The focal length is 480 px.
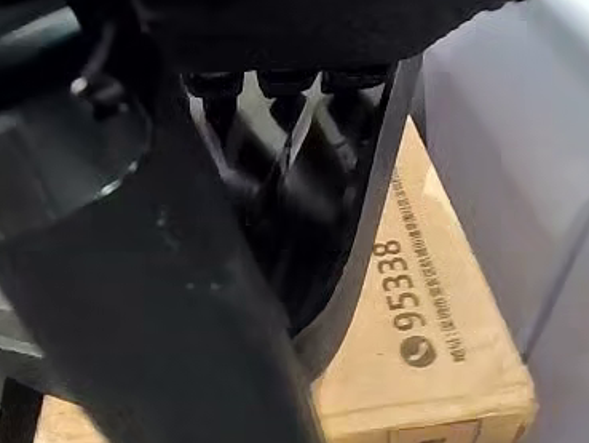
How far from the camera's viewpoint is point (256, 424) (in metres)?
0.076

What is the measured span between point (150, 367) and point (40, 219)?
2.6 centimetres

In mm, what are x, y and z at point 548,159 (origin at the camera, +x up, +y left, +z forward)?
(18, -73, 151)

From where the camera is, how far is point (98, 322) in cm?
5.8

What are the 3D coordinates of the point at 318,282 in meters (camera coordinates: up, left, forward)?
(-0.013, -0.005, 0.104)

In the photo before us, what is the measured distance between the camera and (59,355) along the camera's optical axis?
59 millimetres

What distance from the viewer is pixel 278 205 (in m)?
0.112

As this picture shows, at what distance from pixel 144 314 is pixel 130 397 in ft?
0.049

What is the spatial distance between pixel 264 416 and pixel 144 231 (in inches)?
1.53

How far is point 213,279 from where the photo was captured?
62mm

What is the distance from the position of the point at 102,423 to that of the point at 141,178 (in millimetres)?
38

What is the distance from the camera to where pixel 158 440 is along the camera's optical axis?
0.234 feet

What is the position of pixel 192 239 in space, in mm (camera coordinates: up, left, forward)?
(-2, 13, 59)

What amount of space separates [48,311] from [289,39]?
0.044 meters

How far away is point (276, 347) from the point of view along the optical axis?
0.073 m

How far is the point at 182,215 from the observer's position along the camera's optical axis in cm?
5.7

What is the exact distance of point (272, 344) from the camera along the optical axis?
0.072 meters
